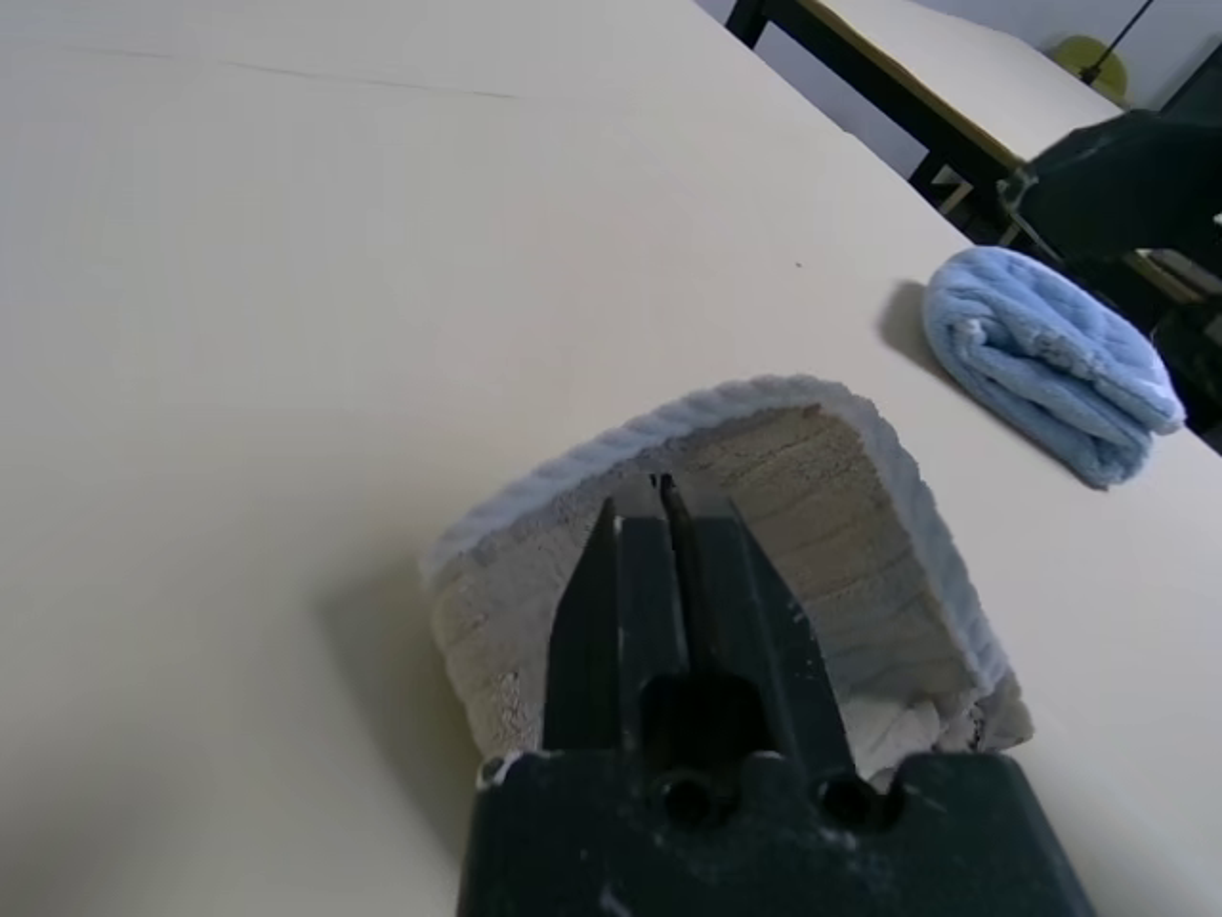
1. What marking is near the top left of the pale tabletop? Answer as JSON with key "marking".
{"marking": "thin dark line"}
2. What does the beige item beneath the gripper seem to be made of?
soft fabric
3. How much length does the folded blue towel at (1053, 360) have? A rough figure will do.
0.15 meters.
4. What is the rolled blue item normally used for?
drying or wiping
